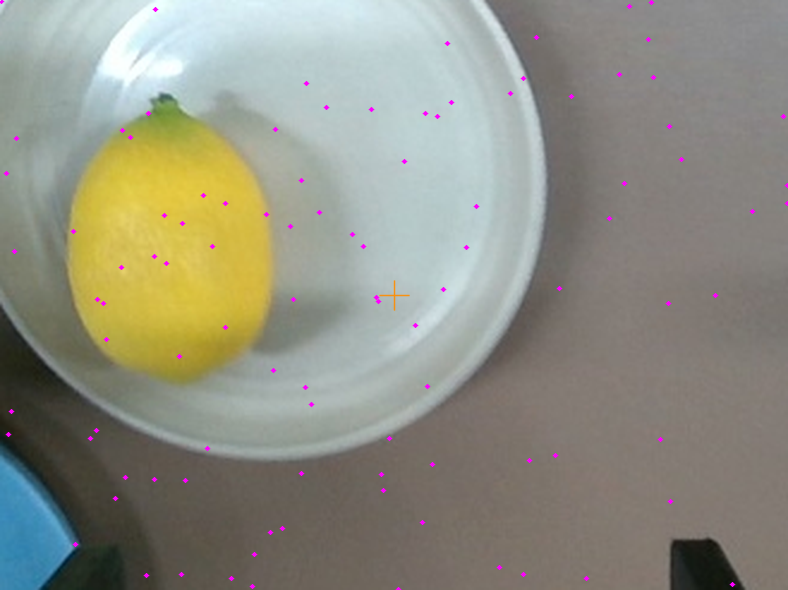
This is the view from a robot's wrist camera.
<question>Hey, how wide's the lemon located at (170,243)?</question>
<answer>It measures about 7.4 centimeters.</answer>
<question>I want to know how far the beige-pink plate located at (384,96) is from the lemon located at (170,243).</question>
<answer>Around 8.8 centimeters, point to point.</answer>
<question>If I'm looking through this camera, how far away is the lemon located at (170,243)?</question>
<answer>27.0 centimeters, roughly.</answer>
